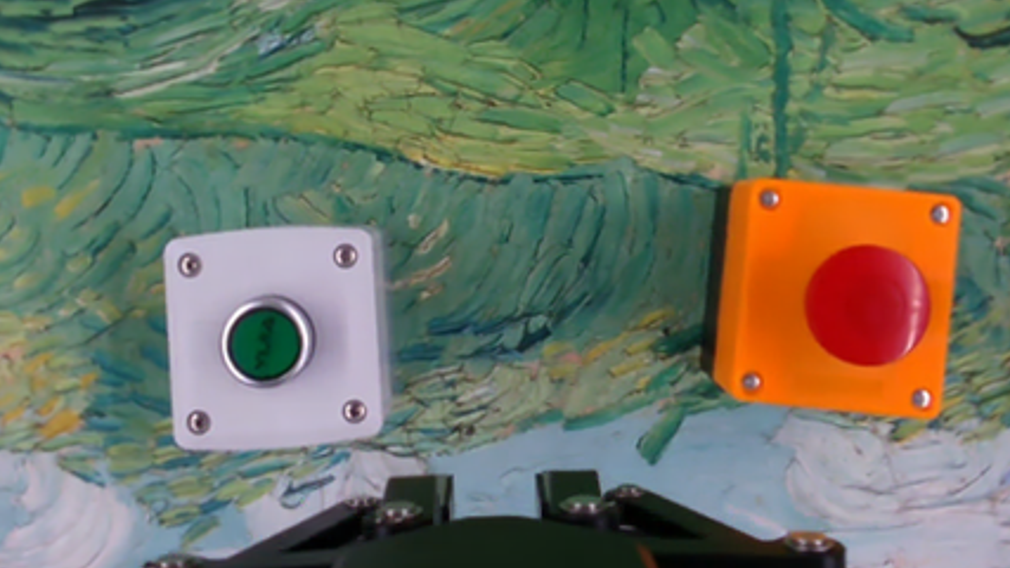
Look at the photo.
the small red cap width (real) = 0.039 m.
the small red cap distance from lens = 0.349 m.
